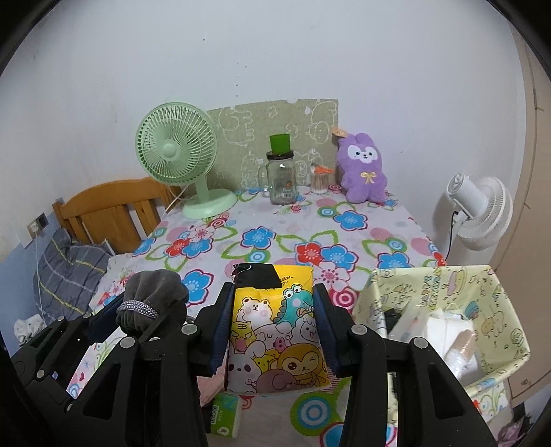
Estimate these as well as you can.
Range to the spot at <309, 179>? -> approx. 26.2 inches
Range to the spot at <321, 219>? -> approx. 19.7 inches
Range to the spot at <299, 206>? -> approx. 22.4 inches
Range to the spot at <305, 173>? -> approx. 26.5 inches
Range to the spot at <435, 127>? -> approx. 20.2 inches
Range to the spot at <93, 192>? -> approx. 27.4 inches
